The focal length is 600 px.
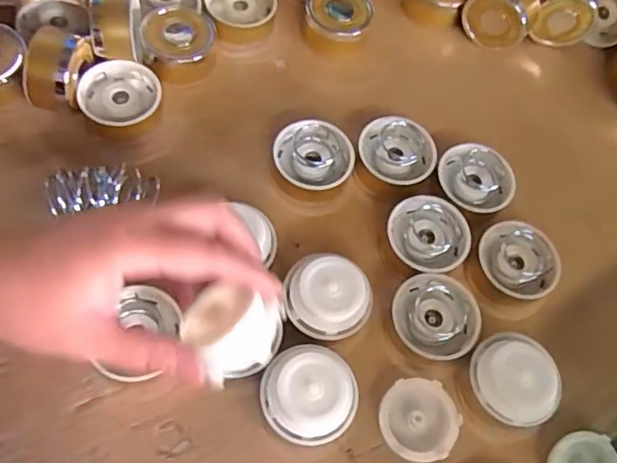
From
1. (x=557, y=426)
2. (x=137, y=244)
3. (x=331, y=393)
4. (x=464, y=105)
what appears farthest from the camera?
(x=464, y=105)

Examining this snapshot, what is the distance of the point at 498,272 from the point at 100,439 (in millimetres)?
327

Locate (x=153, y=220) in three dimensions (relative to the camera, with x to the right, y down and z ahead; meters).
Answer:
(-0.079, -0.006, 0.306)

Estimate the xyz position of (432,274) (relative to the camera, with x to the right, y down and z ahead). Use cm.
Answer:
(9.7, 3.4, 46.5)

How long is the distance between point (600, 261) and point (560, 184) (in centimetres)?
8.1

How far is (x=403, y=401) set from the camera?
1.439ft

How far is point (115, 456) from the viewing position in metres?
0.412

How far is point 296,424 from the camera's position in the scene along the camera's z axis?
39.7 centimetres

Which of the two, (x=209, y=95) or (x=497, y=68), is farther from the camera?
(x=497, y=68)

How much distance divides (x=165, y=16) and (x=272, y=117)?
0.140 m

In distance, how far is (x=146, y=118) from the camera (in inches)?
19.66

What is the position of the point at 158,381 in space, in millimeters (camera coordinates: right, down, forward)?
(-110, 110, 435)

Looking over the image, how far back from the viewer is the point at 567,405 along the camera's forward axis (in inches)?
18.26

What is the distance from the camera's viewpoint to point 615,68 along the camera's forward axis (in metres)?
0.617

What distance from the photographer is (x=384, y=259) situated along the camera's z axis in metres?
0.504

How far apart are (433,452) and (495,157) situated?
0.245 meters

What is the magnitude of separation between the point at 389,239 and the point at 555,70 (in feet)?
0.935

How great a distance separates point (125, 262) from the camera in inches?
11.54

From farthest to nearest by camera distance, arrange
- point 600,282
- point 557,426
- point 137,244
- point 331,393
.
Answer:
1. point 600,282
2. point 557,426
3. point 331,393
4. point 137,244

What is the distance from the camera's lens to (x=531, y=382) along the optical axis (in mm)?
416

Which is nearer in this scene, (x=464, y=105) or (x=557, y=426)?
(x=557, y=426)
